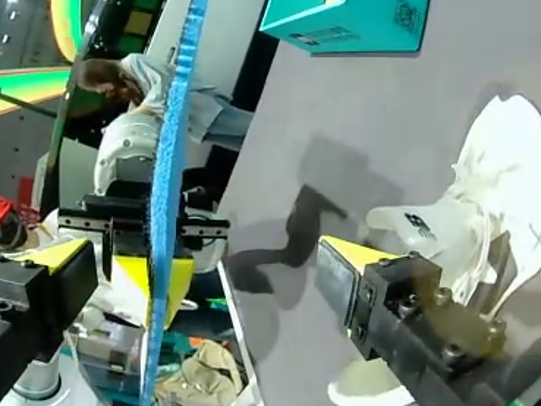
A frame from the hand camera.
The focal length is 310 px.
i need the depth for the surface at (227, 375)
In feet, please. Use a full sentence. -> The camera is separated from the surface at (227, 375) by 5.5ft.
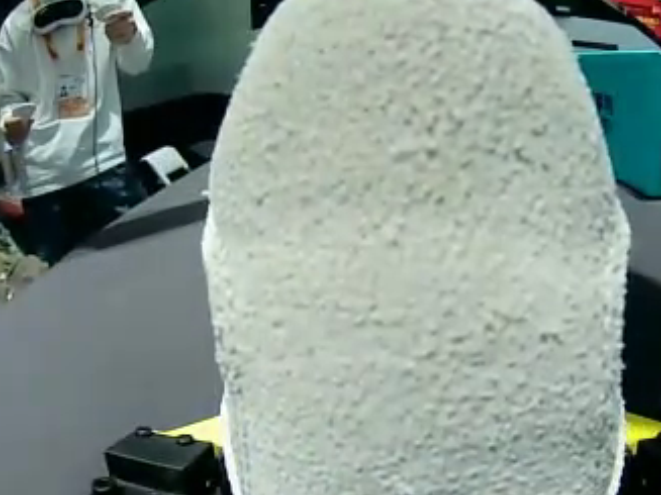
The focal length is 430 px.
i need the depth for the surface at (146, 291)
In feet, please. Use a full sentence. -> The camera is separated from the surface at (146, 291) by 1.0ft.
